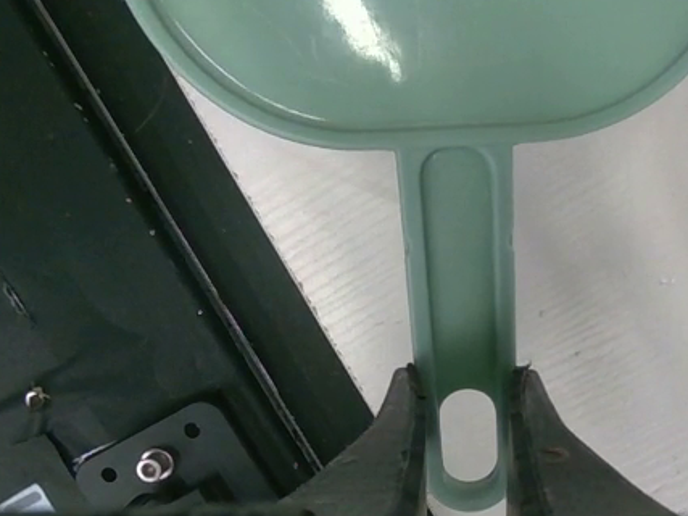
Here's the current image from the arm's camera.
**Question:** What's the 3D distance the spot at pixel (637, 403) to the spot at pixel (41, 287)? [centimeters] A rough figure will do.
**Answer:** Roughly 23 cm.

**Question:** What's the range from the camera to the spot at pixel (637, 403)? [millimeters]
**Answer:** Roughly 249 mm.

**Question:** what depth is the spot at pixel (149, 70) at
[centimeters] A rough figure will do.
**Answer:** Roughly 28 cm.

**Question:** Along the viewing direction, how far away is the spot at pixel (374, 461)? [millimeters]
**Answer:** Roughly 90 mm.

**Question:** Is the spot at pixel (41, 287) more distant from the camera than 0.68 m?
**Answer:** No.

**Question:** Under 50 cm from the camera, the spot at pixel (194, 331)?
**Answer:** Yes.

